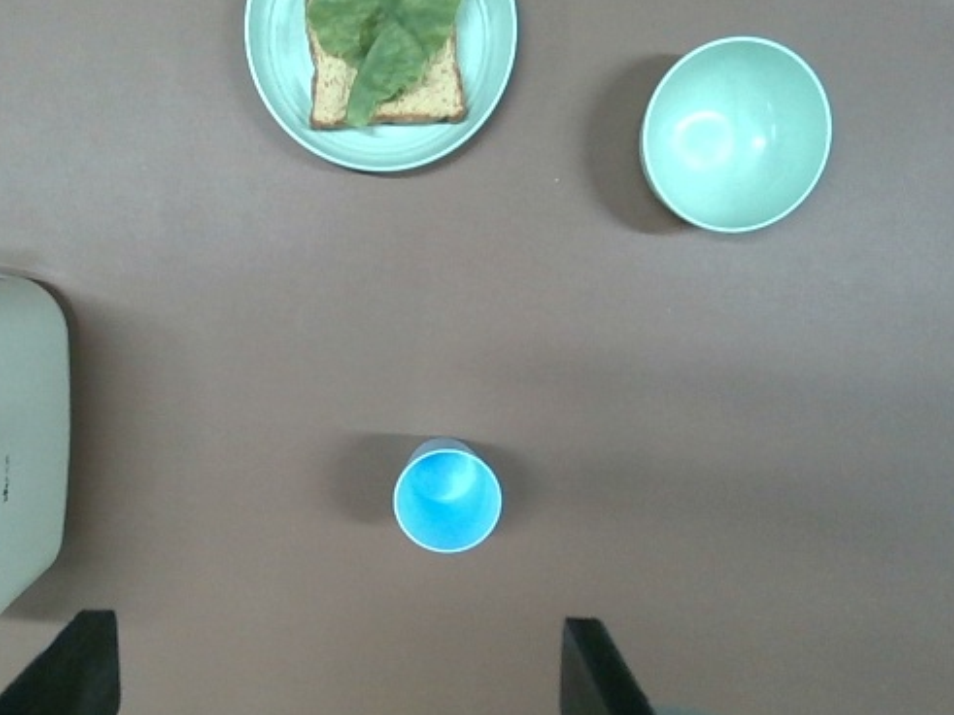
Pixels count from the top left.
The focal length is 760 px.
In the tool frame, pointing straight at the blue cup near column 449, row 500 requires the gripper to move down.
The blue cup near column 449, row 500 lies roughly 0.442 m from the fingertips.
